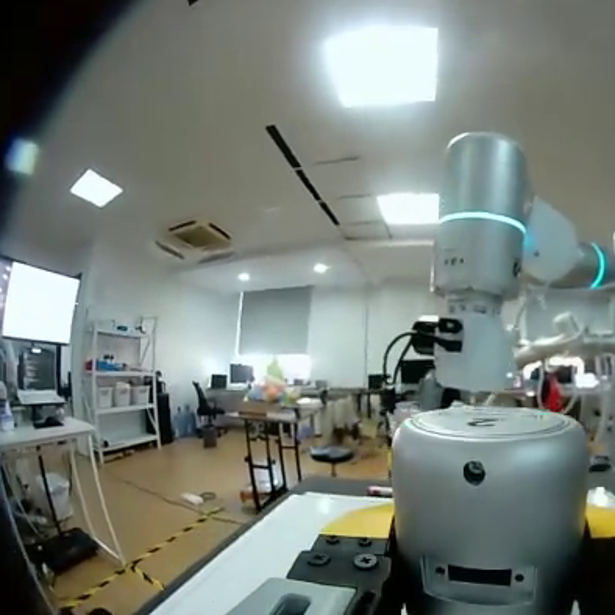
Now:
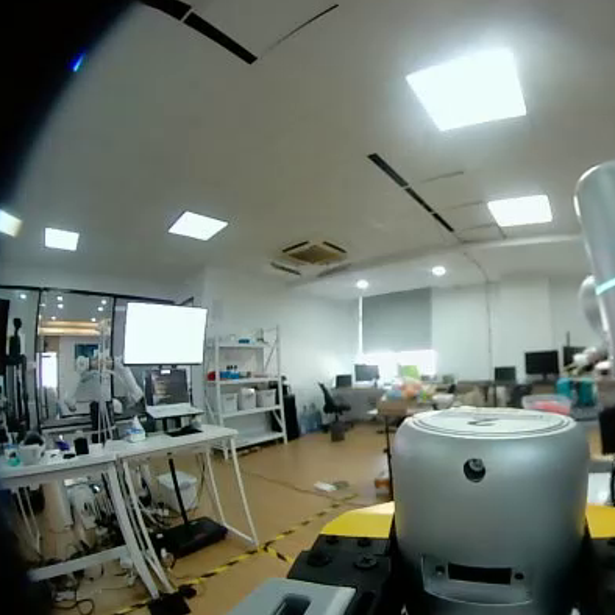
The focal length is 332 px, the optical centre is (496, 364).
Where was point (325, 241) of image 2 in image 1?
[211, 222]
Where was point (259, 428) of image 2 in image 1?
[133, 429]
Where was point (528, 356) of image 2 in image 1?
[403, 365]
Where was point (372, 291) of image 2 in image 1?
[253, 285]
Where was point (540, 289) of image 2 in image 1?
[421, 295]
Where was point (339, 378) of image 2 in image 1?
[214, 378]
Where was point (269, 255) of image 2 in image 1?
[155, 232]
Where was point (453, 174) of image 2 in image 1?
[347, 159]
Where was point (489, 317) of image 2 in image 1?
[367, 322]
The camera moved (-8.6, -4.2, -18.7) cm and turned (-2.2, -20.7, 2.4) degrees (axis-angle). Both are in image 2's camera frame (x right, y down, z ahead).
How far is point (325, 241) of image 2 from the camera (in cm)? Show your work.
In image 1: (211, 222)
Lens distortion: too large to triangulate
Depth ≈ 339.5 cm
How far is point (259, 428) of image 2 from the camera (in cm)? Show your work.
In image 1: (133, 429)
Lens distortion: too large to triangulate
Depth ≈ 380.4 cm
